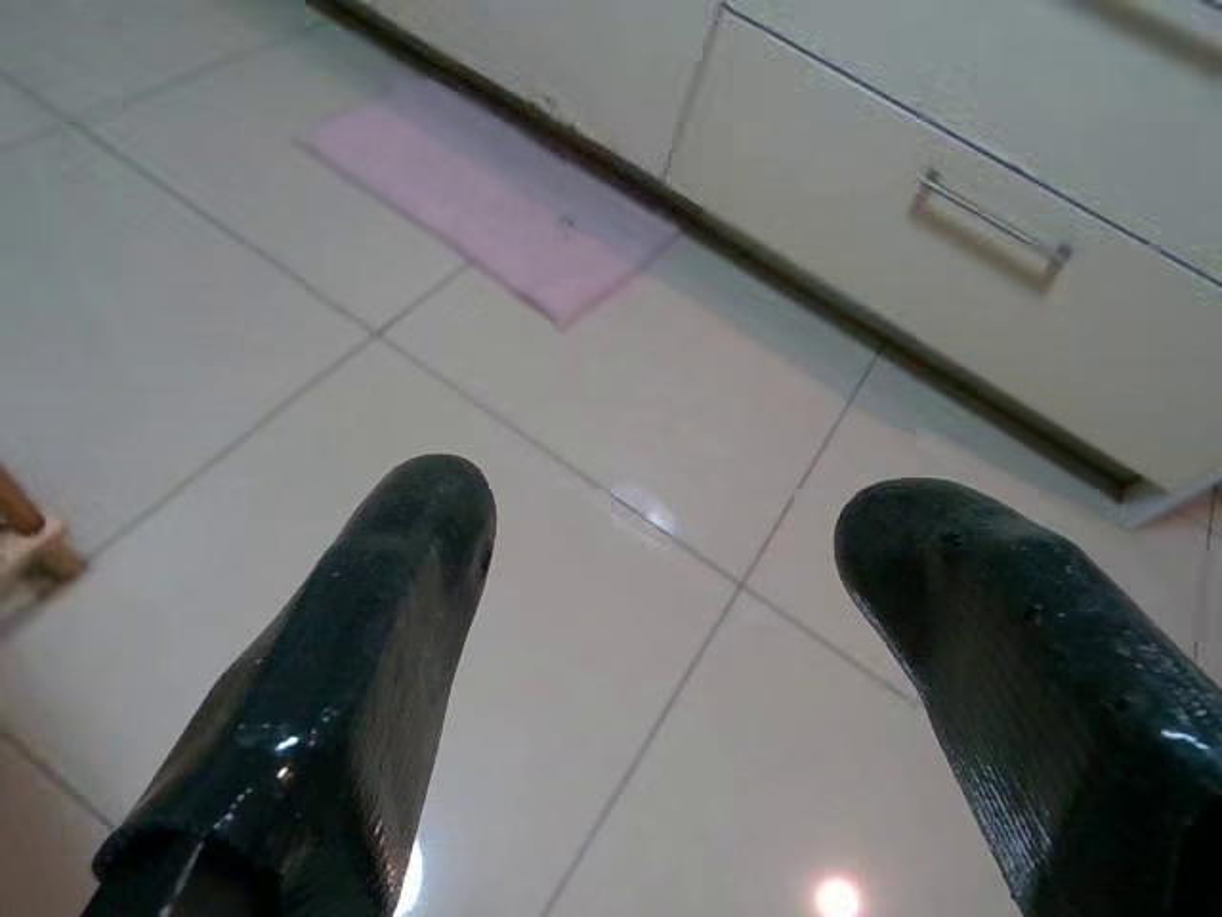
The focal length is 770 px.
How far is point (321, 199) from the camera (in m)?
0.926
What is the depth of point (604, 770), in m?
0.684
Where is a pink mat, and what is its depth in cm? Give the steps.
Pixel: (485, 203)
Edges: (355, 110), (626, 282)
Span in the image = √((626 - 355)² + (282 - 110)²) = 321 px
True span ≈ 42.4 cm
Distance = focal length × true span / span in the image = 770 × 42.4 / 321 = 101.7 cm
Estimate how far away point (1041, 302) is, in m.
0.846
